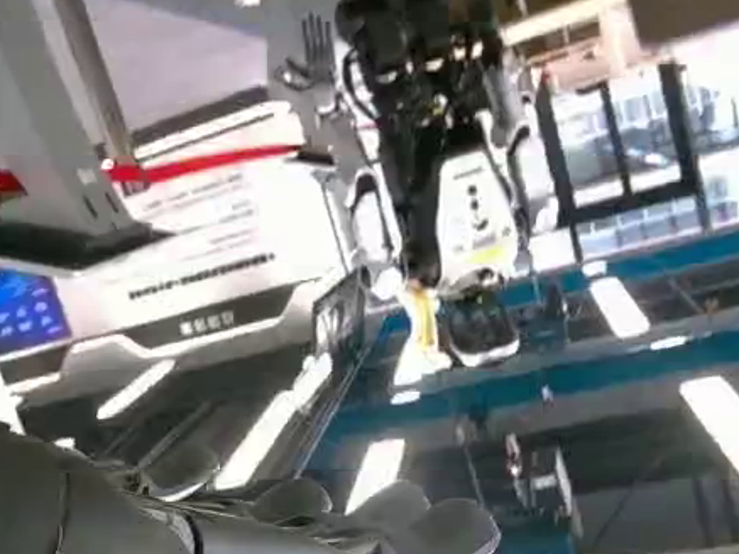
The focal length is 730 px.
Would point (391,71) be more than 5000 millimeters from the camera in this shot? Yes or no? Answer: No
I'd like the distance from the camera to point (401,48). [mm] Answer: Approximately 2094 millimeters.
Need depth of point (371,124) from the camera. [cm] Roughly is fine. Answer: Estimated at 220 centimeters.
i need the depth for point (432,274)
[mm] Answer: Somewhere near 2183 millimeters.
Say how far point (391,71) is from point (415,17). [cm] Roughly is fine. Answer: It comes to 16 centimeters.
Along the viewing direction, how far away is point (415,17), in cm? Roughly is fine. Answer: That's 210 centimeters.
